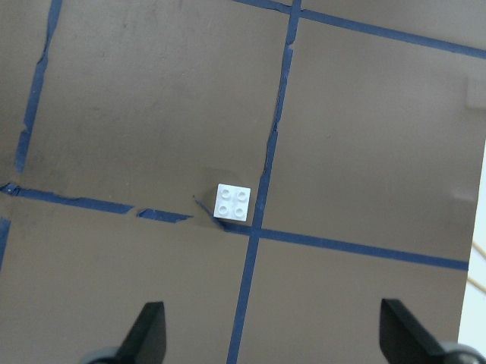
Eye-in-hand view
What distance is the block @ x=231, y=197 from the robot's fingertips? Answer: Around 18.1 cm.
